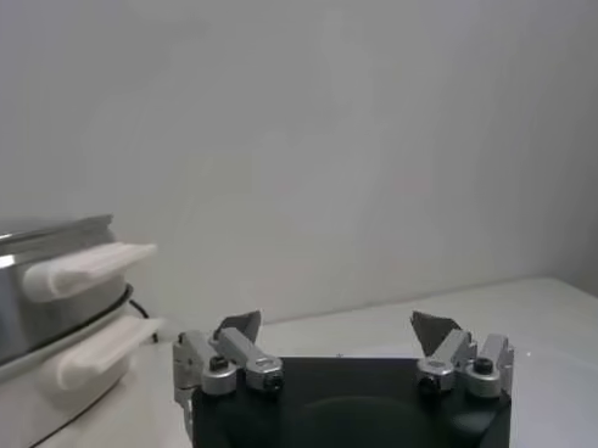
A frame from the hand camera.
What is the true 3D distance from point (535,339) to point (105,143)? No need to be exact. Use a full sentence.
The segment joining point (535,339) and point (105,143) has a length of 645 mm.
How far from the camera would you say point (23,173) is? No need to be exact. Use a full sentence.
The image puts point (23,173) at a depth of 654 mm.
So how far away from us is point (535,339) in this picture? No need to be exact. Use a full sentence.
The z-distance from the camera to point (535,339) is 424 mm.
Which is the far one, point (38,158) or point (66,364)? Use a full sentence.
Of point (38,158) and point (66,364), the one with the larger depth is point (38,158).
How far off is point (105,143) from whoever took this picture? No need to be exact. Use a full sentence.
The depth of point (105,143) is 637 mm.
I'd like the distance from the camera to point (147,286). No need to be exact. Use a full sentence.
Point (147,286) sits 658 mm from the camera.
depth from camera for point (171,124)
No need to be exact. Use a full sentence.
The distance from the camera to point (171,124) is 624 mm.
